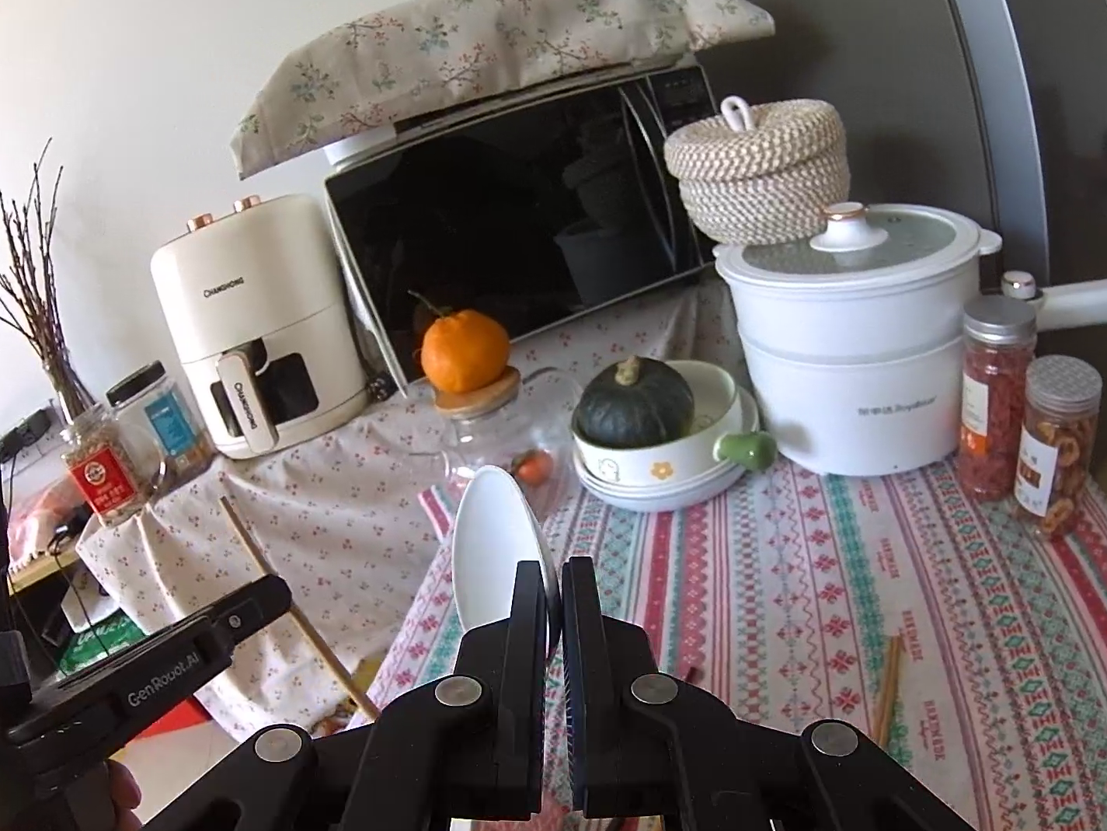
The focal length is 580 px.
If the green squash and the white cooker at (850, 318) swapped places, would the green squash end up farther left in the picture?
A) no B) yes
A) no
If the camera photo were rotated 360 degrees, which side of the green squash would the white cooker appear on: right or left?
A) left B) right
B) right
